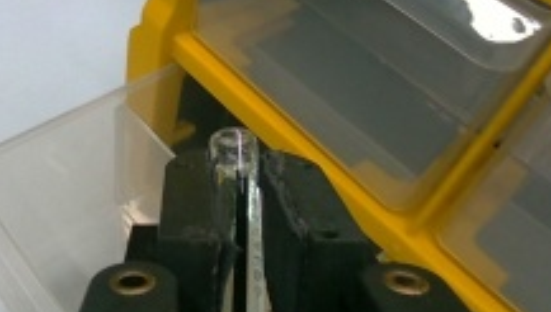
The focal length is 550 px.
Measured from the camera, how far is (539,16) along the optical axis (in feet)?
0.428

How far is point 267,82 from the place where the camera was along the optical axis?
21.0 cm

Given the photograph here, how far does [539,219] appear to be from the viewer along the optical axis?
6.27 inches

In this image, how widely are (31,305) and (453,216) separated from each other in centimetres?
13.1

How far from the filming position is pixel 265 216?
3.53 inches

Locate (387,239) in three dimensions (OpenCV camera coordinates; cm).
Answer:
(3.6, 2.8, 19.0)

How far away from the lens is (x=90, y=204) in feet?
0.835

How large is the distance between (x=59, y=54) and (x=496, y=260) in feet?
1.046

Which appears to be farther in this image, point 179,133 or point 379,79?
point 179,133

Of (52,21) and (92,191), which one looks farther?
(52,21)

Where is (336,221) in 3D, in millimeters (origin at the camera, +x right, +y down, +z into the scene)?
(8, 9, 81)

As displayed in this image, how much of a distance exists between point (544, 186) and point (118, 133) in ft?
0.521

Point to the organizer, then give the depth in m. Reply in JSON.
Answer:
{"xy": [440, 24], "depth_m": 0.140}

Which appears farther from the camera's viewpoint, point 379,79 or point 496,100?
point 379,79

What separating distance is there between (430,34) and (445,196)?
0.160 feet

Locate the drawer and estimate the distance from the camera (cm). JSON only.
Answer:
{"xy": [62, 204], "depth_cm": 23.8}

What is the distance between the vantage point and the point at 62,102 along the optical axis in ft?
1.148

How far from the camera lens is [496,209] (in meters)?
0.167

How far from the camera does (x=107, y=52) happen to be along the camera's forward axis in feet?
1.295
